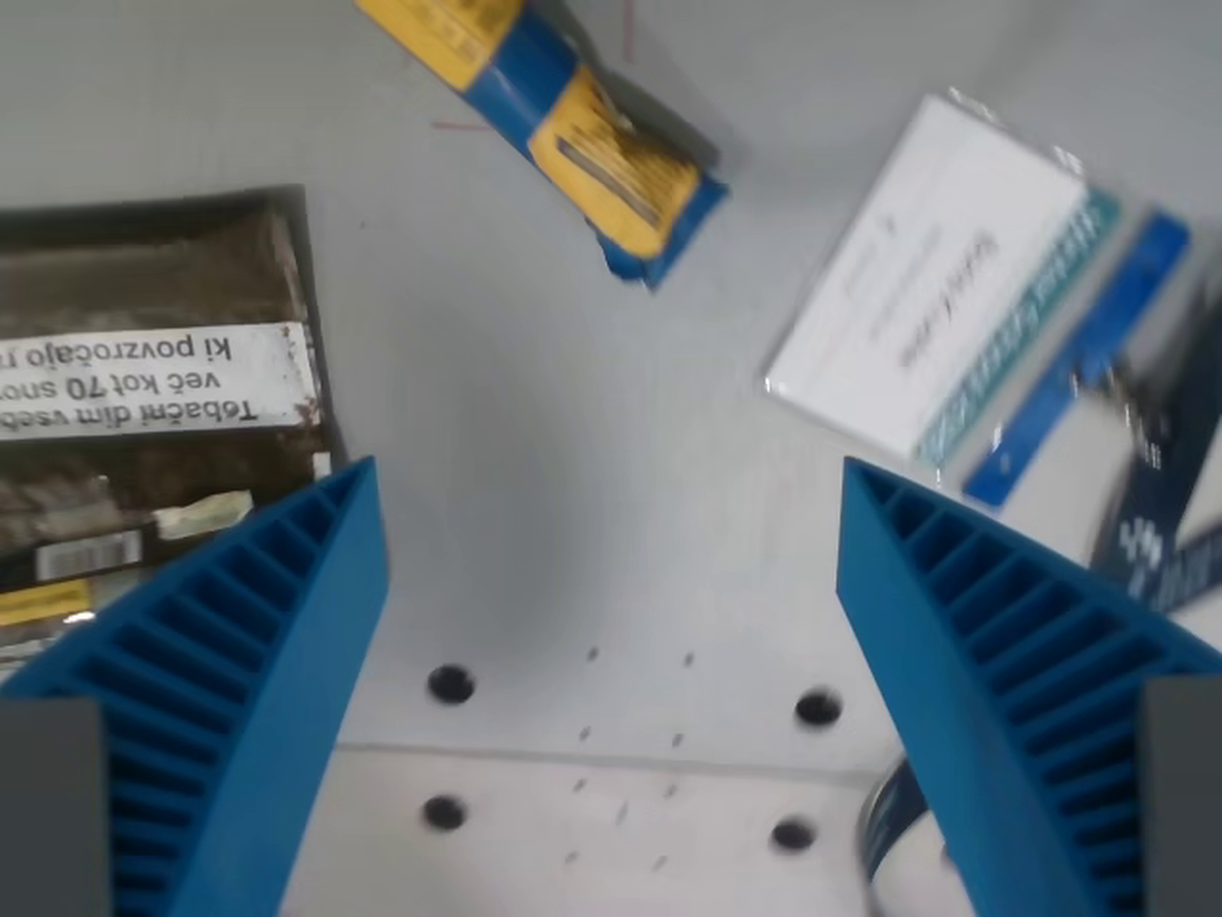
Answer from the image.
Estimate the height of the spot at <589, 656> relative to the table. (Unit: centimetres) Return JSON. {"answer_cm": 0.0}
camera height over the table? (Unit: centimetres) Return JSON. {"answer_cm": 36.7}
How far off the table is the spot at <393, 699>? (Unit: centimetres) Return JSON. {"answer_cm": 0.0}
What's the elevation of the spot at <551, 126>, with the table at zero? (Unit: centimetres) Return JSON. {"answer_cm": 3.2}
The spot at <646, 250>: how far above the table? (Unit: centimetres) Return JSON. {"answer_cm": 2.9}
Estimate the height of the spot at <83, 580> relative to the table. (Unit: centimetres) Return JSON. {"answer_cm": 2.3}
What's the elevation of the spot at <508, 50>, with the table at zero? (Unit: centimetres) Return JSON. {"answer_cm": 3.2}
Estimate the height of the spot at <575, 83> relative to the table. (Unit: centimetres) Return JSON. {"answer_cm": 2.8}
